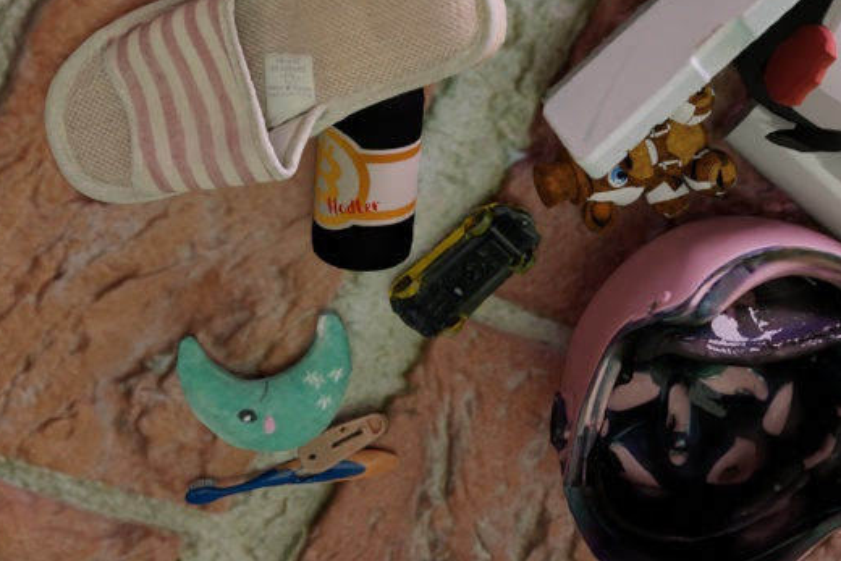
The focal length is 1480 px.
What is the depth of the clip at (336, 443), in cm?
94.1
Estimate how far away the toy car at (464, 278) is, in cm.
91.8
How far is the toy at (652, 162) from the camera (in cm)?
89.9
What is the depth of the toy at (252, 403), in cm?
91.6
